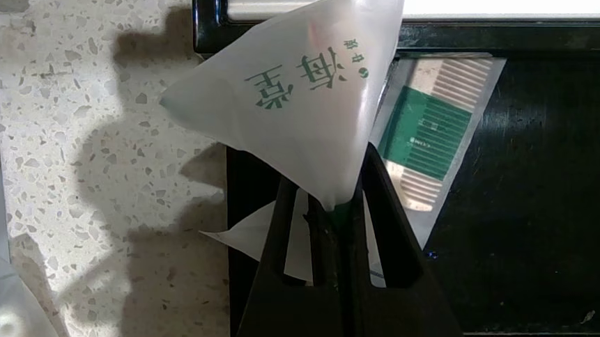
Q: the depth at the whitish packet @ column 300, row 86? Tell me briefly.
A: The range from the camera to the whitish packet @ column 300, row 86 is 3.9 inches.
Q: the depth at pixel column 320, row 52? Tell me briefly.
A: The range from the camera to pixel column 320, row 52 is 3.9 inches.
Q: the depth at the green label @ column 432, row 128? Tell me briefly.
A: The range from the camera to the green label @ column 432, row 128 is 6.9 inches.
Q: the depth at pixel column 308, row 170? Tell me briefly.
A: The range from the camera to pixel column 308, row 170 is 3.9 inches.
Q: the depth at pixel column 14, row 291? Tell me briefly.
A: The range from the camera to pixel column 14, row 291 is 7.0 inches.
